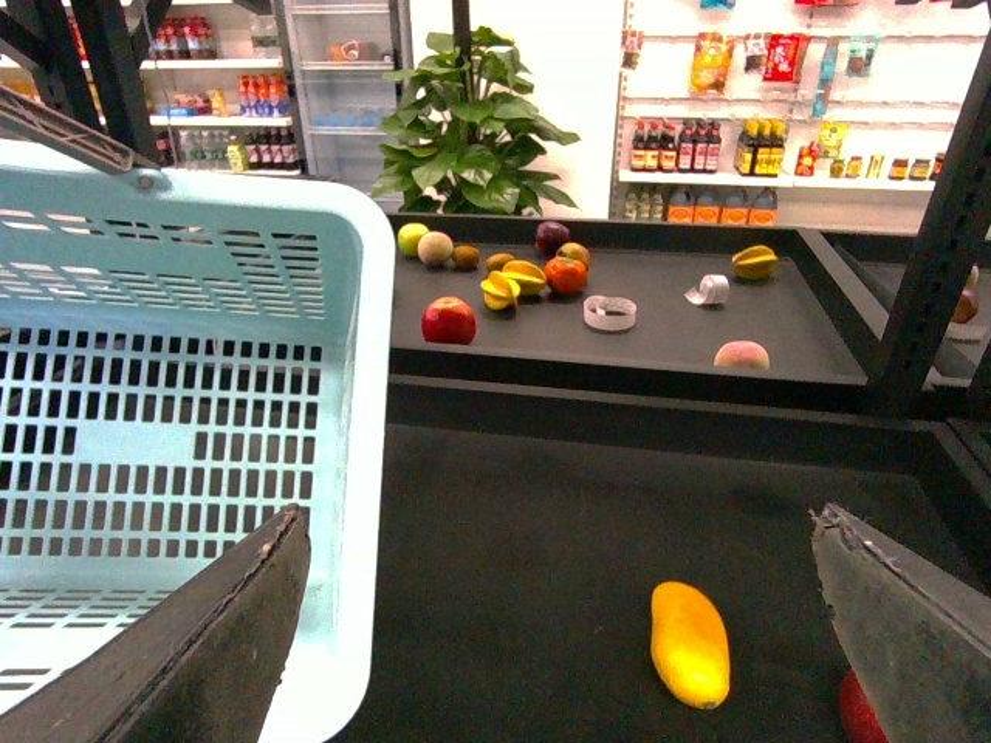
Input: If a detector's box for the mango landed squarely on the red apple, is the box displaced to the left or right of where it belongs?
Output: left
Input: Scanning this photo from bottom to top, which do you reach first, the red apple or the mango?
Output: the mango
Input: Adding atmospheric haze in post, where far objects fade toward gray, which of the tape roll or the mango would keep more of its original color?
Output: the mango
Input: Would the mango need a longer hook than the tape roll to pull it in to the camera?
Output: no
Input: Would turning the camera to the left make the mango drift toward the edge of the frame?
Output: yes
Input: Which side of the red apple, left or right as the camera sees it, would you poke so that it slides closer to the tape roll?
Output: left
